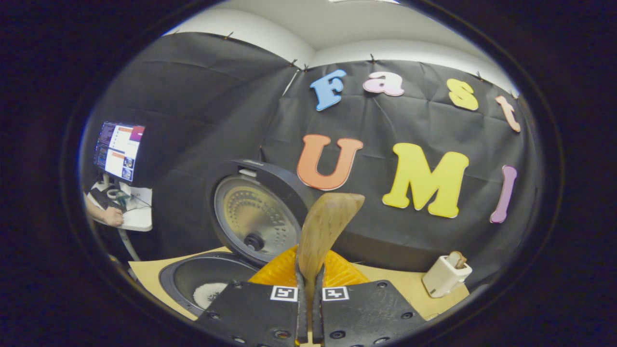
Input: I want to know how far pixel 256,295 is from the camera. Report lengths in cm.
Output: I'd say 6.2 cm.
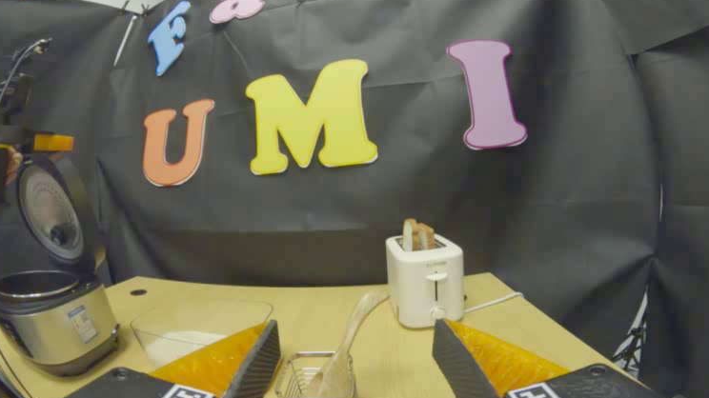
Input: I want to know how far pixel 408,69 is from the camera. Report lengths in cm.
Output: I'd say 70.7 cm.
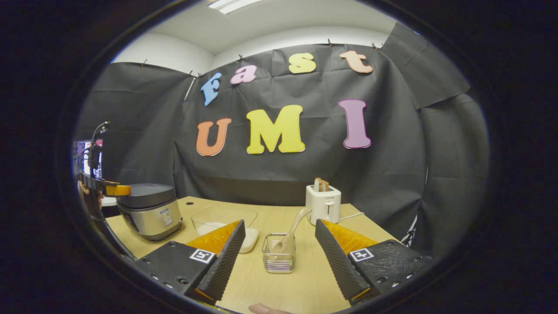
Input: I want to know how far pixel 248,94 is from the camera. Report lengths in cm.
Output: I'd say 87.3 cm.
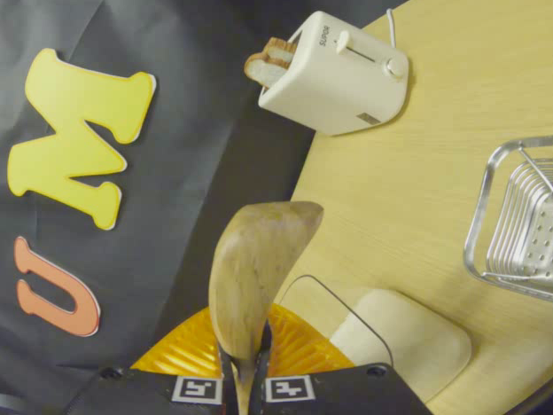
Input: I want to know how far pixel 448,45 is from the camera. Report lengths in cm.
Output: I'd say 30.2 cm.
